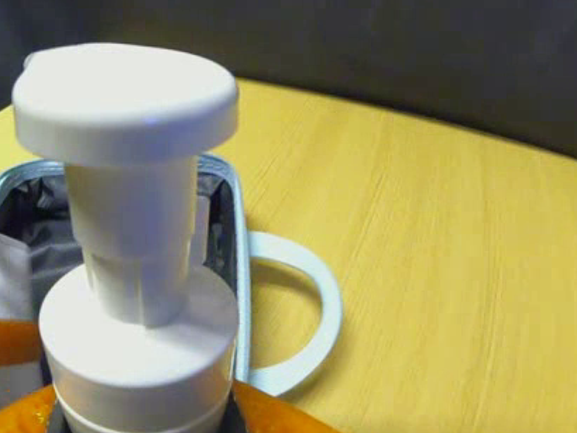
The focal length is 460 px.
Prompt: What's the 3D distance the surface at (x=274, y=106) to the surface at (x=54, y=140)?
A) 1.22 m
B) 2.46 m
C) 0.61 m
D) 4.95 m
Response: C

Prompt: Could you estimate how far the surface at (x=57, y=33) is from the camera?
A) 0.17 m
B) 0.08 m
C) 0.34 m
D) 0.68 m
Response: D

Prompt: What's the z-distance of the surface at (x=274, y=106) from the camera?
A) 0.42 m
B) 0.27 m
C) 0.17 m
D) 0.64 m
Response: D

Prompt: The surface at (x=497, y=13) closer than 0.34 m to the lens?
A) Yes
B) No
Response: B

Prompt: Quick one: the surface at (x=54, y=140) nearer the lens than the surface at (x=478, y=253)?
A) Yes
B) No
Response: A

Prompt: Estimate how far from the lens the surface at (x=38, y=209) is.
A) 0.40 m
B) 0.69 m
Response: A

